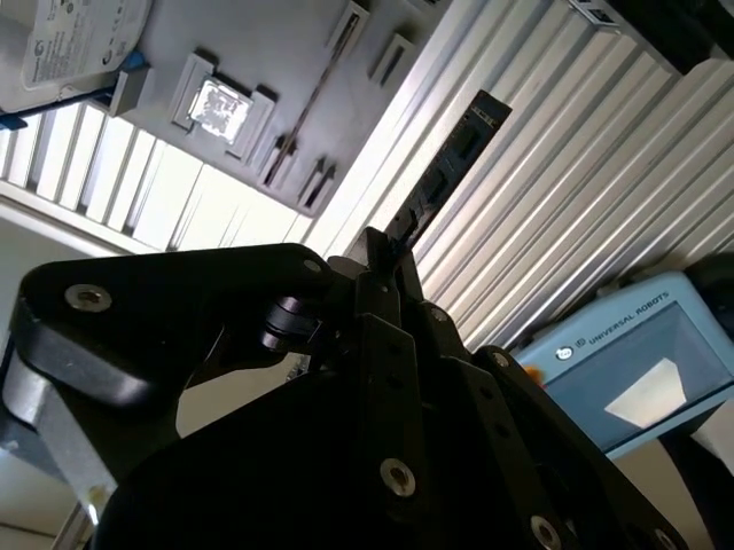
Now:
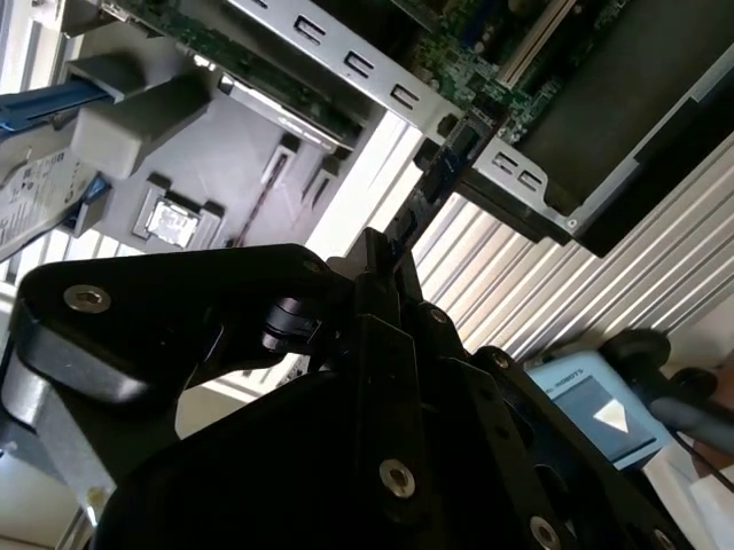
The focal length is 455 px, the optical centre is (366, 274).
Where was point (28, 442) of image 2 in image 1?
on the gripper
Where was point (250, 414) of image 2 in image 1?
on the gripper
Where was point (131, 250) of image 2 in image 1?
[169, 147]
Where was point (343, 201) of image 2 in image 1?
[413, 87]
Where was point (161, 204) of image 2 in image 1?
[207, 83]
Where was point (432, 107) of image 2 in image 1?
out of view
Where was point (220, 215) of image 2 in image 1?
[274, 102]
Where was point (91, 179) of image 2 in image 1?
[130, 46]
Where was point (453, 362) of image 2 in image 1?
on the gripper
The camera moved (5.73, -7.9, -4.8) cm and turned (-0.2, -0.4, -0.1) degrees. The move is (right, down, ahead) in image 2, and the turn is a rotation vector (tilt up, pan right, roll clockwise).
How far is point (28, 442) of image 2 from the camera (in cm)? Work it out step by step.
Match in image 1: it moves with the camera, so can't triangulate
Estimated depth: about 7.7 cm
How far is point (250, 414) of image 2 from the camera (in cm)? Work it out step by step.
Match in image 1: it moves with the camera, so can't triangulate
Estimated depth: about 7.3 cm
